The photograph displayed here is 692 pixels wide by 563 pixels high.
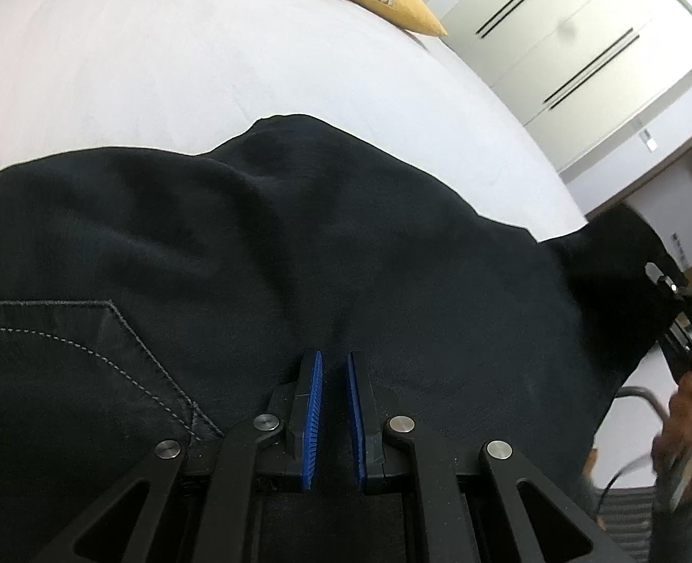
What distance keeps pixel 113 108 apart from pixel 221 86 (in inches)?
3.52

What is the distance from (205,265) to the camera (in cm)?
11.9

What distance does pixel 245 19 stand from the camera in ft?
0.961

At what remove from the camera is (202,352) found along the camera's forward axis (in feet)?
0.350

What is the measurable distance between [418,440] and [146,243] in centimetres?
12.3

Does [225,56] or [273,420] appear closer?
[273,420]

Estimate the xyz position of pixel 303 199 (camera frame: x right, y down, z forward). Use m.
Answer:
(-0.019, -0.038, 0.143)

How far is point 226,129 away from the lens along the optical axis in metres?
0.183

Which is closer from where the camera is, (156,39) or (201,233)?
(201,233)

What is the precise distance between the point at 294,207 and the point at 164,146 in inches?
3.62

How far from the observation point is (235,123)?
0.623ft

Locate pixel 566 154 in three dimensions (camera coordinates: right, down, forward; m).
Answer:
(2.191, -1.252, 2.424)

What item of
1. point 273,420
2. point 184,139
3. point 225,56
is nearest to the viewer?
point 273,420

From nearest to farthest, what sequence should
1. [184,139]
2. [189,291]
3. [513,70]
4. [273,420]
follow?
[273,420], [189,291], [184,139], [513,70]

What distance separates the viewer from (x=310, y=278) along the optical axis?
0.133m

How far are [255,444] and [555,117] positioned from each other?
3524mm

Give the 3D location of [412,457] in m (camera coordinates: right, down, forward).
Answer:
(0.016, 0.041, 0.066)

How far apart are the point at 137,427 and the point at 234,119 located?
19.4cm

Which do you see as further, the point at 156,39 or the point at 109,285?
the point at 156,39

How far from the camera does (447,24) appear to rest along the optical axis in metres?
2.377

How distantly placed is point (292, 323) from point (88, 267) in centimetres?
8.9

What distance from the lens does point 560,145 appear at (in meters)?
2.416

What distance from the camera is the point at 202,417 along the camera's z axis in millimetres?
96
